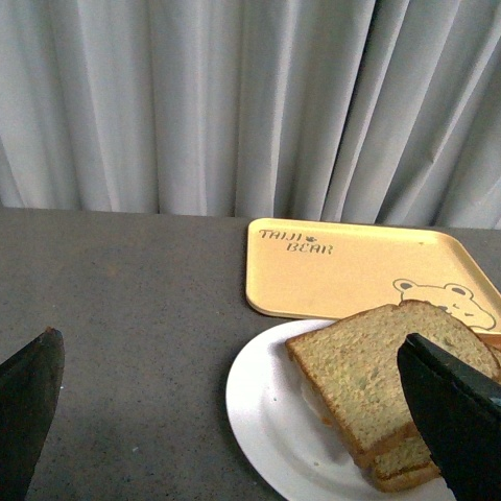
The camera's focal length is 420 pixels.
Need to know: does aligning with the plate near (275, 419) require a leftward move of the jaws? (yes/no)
No.
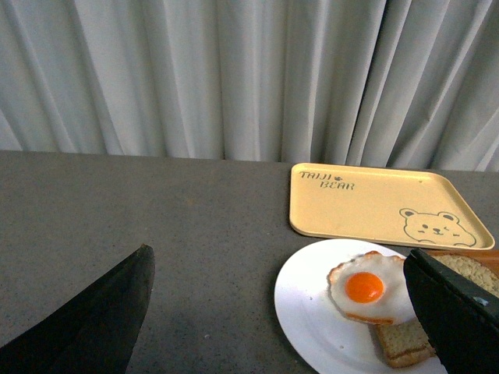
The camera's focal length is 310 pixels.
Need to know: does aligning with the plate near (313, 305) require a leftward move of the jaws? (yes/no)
No.
